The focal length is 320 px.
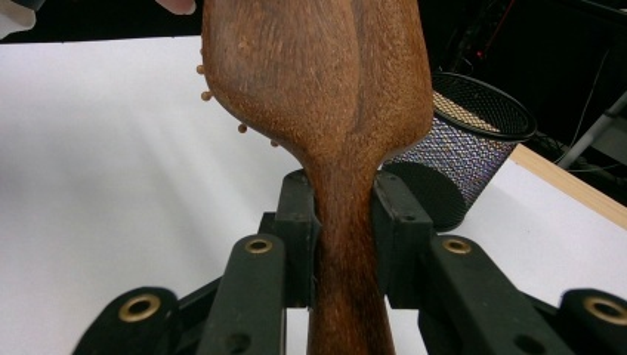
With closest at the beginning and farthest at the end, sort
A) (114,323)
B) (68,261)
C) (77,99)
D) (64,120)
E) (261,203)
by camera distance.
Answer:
(114,323) < (68,261) < (261,203) < (64,120) < (77,99)

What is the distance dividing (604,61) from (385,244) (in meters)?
1.837

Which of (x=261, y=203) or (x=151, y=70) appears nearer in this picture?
(x=261, y=203)

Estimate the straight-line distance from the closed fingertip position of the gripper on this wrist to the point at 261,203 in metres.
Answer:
0.146

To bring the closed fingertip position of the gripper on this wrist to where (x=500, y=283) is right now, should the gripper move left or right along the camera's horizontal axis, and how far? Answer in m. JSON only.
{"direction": "right", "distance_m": 0.026}

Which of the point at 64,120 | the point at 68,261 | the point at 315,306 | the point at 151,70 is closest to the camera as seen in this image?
the point at 315,306

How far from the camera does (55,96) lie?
298mm

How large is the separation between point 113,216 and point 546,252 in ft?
1.101

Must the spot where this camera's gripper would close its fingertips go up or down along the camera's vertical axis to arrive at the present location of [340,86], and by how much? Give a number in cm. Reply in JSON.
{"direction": "up", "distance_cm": 3.4}

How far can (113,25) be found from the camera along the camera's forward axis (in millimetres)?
706

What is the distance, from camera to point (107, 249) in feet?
0.651

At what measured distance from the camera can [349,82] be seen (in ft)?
0.321

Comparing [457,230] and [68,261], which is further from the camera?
[457,230]

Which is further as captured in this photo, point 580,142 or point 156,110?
point 580,142

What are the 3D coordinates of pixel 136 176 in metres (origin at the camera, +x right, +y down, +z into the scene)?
(-0.135, 0.000, 0.246)

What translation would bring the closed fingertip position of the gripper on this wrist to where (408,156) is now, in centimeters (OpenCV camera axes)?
(6.1, -2.2, 12.0)

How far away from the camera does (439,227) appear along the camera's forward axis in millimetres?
260

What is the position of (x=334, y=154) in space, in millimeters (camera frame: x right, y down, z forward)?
(6, -7, 94)

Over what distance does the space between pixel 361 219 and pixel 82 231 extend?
0.655 feet

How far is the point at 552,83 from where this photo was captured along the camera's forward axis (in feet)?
4.660

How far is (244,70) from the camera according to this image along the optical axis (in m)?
0.095

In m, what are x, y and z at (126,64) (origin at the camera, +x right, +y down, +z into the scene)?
(-0.213, -0.128, 0.364)

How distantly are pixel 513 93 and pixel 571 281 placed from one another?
1647 millimetres

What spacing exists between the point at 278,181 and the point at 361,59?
0.598ft

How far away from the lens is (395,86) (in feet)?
0.336

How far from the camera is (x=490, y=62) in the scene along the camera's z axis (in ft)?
5.858

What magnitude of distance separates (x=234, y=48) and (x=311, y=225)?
57 mm
